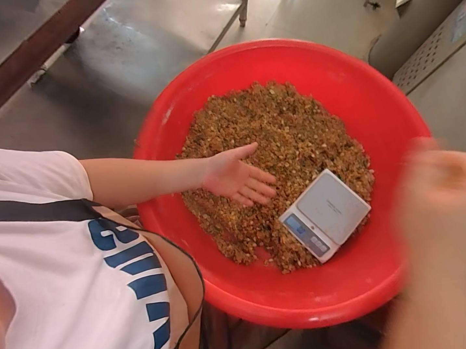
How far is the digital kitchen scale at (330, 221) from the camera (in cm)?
57.5
